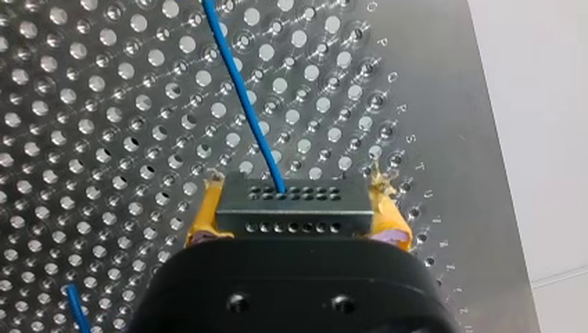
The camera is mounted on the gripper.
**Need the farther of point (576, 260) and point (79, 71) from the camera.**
point (576, 260)

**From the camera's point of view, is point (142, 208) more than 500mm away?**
No.

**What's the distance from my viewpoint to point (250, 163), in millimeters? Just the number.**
265

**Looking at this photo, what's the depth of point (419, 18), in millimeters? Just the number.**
231

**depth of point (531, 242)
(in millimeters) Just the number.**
290

